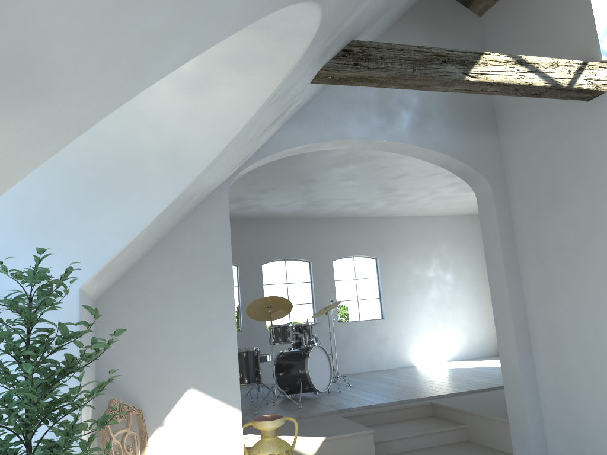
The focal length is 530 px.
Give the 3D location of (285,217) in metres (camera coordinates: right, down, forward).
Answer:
(-0.33, -0.19, 9.71)

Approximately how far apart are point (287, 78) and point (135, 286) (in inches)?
84.1

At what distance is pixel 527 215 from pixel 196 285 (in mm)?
3075

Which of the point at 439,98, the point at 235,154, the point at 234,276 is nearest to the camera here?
the point at 235,154

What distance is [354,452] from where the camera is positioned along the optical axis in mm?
4918

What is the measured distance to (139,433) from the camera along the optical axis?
3742 mm

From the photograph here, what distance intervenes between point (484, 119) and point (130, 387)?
403 cm

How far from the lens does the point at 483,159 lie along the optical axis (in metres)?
5.12

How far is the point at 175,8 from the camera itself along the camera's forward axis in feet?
3.05

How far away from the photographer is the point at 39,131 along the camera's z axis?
90cm

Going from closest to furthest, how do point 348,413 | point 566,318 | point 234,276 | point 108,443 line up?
1. point 108,443
2. point 566,318
3. point 348,413
4. point 234,276

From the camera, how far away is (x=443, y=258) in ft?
35.3

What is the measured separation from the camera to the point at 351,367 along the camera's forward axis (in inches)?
382

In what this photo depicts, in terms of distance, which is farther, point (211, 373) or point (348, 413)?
point (348, 413)

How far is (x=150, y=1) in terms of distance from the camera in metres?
0.84

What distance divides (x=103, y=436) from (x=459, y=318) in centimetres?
862

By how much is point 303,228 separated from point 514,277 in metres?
5.37

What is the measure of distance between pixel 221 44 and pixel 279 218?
7558 millimetres

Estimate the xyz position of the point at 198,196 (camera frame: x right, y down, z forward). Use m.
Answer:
(-0.73, -0.21, 3.64)

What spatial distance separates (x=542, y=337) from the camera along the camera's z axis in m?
4.75

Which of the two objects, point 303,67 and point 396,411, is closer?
point 303,67

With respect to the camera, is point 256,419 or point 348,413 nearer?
point 256,419

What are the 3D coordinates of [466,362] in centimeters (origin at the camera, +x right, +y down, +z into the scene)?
(309, 255, 995)
